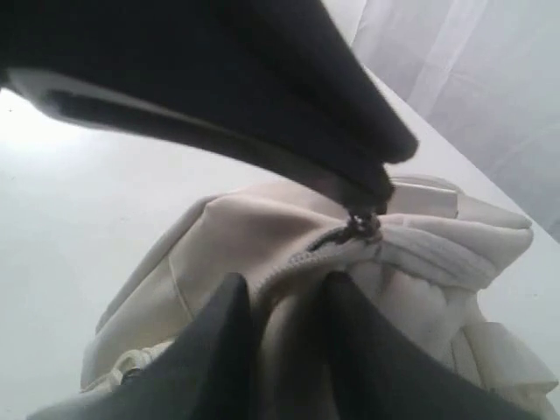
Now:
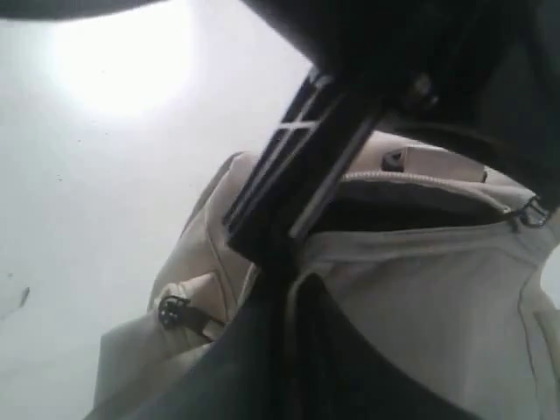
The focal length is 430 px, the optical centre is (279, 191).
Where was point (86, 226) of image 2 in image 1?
out of view
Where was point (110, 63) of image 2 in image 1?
out of view
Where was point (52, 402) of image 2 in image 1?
out of view
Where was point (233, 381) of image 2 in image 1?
on the gripper
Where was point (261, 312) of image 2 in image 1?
on the gripper
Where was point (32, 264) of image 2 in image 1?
out of view
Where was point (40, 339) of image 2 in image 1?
out of view
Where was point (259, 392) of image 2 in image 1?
on the gripper
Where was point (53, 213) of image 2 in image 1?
out of view
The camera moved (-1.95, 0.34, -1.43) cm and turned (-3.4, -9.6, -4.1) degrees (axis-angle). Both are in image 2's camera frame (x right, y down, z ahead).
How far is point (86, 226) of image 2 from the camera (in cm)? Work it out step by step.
Same point in image 1: out of view, so can't triangulate
Depth by eye ≈ 40.4 cm
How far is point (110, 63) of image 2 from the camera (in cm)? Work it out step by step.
Same point in image 1: out of view, so can't triangulate
Depth by eye ≈ 57.0 cm
